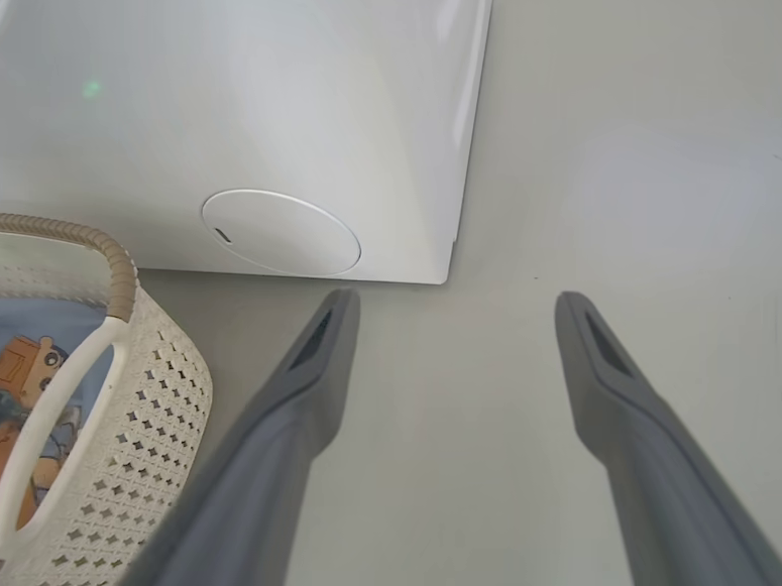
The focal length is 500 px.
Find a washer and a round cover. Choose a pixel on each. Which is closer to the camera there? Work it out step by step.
Washer: pixel (199, 62), depth ≈ 20.8 cm
Round cover: pixel (280, 232), depth ≈ 31.9 cm
Depths: 20.8 < 31.9
Closer: washer
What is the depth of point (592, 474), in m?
0.29
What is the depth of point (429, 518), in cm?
29.2
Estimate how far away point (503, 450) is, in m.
0.31
